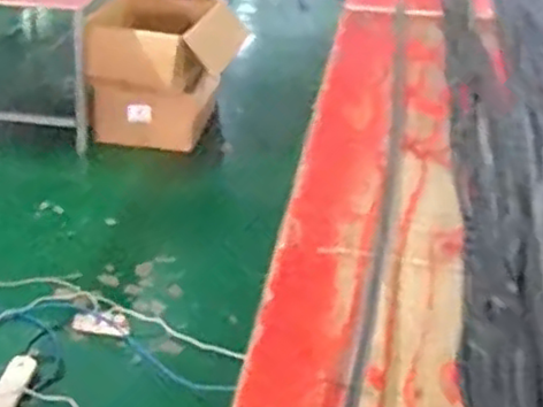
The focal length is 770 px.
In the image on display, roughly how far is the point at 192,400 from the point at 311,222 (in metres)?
0.83

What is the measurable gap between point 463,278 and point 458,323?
0.14 meters

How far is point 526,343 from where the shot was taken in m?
1.33

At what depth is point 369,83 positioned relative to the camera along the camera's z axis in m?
2.29

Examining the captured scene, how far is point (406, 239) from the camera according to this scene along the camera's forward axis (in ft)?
5.25

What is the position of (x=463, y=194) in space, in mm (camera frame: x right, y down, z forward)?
(398, -18, 1778)

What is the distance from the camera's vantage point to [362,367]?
124.6 cm

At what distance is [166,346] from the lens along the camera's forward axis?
90.48 inches

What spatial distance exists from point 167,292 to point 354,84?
889 mm

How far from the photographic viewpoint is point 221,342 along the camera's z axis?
2.44m

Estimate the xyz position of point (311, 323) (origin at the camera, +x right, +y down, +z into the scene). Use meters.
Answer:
(0.058, 0.201, 1.322)

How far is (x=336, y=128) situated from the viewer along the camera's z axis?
2010mm

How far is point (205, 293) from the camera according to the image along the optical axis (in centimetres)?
254.4

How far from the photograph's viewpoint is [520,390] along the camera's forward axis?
1.23 meters

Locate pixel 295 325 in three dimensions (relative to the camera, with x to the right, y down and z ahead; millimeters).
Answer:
(31, 204, 1309)
